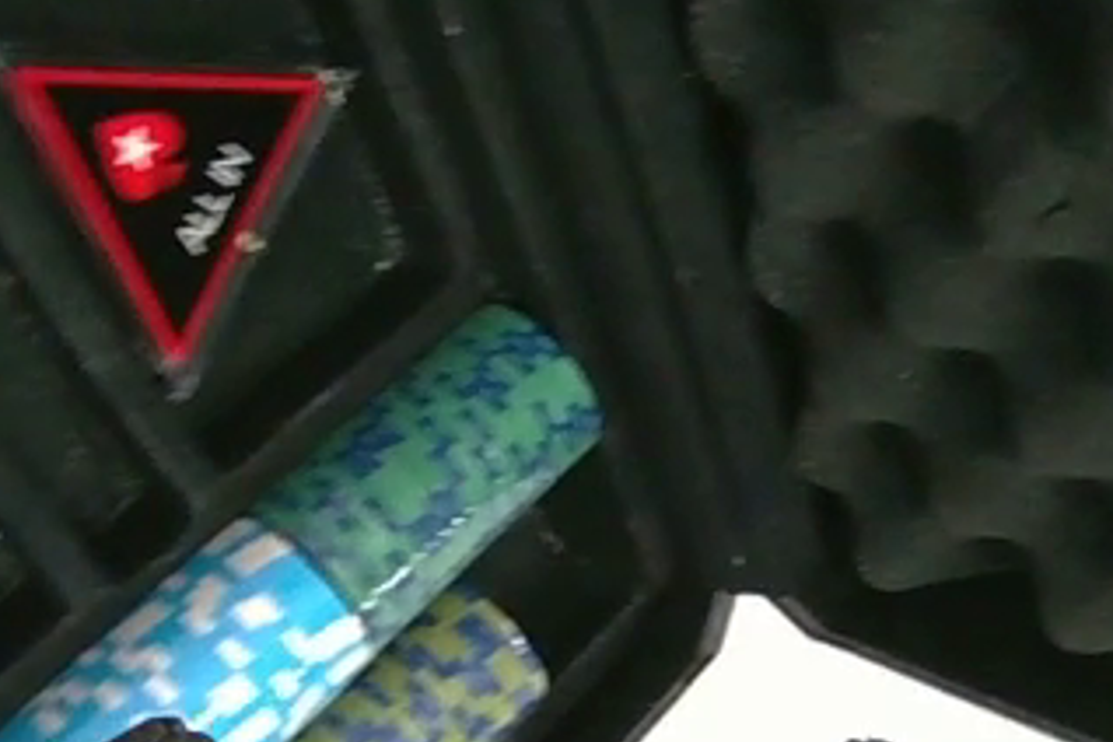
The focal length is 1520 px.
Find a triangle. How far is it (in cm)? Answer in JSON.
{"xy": [169, 148], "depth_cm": 26.0}
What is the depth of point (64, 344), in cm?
25.9
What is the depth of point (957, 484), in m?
0.303
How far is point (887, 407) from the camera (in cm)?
30.4
